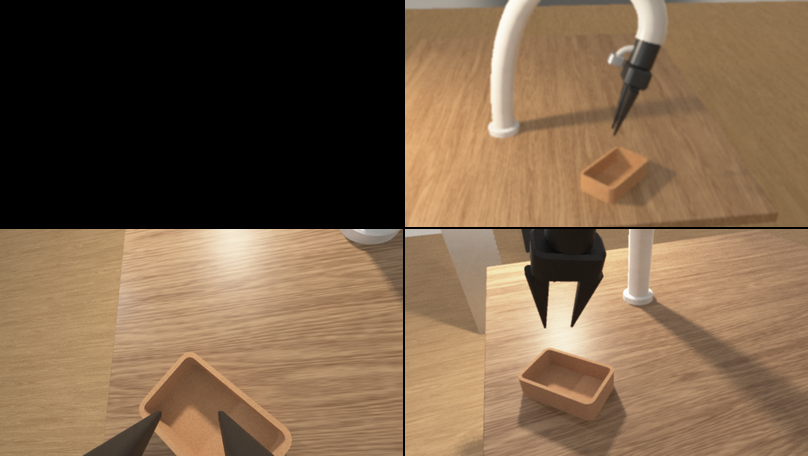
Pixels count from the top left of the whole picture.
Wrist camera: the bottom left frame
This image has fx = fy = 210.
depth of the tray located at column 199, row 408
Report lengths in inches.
11.3
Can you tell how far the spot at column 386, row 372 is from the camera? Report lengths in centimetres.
26.7
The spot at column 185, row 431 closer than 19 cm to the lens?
no
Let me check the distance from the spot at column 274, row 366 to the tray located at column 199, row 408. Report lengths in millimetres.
121
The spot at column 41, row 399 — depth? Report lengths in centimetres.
116.6
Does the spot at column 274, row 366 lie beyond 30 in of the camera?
no
